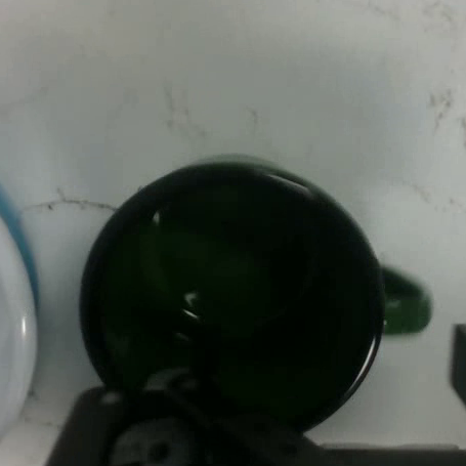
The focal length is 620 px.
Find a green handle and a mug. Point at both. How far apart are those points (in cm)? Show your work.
Green handle: pixel (406, 301), depth ≈ 27.2 cm
Mug: pixel (238, 287), depth ≈ 24.6 cm
Gap in the image plane ≈ 7.4 cm
Depth gap = 27.2 − 24.6 = 2.6 cm
Total distance = √(gap in the image plane² + depth gap²) = √(7.4² + 2.6²) = 7.8 cm
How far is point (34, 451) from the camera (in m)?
0.298
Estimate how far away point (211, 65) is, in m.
0.246
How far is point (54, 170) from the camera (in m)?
0.259
